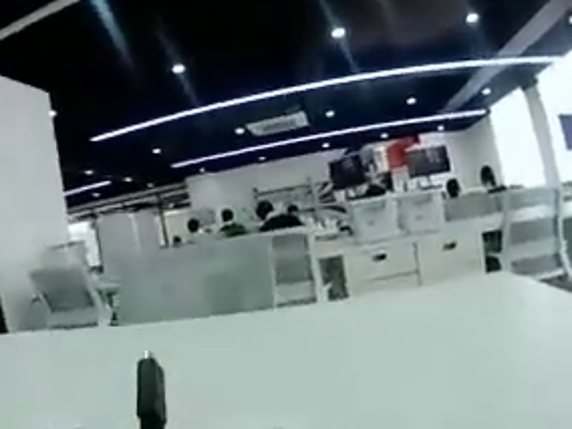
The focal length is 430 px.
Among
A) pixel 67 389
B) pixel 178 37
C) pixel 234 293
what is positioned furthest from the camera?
pixel 178 37

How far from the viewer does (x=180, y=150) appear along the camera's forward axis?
16.982 feet

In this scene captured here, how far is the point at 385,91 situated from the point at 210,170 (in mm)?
2717

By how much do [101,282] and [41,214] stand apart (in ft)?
3.710

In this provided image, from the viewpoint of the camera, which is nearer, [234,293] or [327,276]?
[234,293]

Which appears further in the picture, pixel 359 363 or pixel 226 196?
pixel 226 196

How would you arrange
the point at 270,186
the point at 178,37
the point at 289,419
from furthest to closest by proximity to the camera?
the point at 270,186, the point at 178,37, the point at 289,419

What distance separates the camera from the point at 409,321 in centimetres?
65.5

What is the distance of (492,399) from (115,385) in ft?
1.529

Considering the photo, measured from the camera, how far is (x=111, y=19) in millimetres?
3138

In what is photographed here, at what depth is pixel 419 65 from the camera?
531.9cm

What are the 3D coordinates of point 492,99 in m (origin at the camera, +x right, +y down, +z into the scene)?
(3.309, -1.754, 5.872)

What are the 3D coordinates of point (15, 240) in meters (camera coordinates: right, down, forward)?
(-1.947, 0.171, 2.623)

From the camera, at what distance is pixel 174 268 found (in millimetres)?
1062

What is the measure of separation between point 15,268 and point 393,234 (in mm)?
2570

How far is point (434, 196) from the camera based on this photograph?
2485 mm

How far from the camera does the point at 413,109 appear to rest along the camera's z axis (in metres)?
5.925

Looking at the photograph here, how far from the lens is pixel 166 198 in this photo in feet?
17.680

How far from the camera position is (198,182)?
5.491 metres

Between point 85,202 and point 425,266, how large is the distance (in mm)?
4671

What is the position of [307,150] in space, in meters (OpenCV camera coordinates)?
(0.299, -0.834, 5.544)

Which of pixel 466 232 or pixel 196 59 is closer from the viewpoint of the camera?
pixel 466 232

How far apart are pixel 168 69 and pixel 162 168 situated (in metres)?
1.378
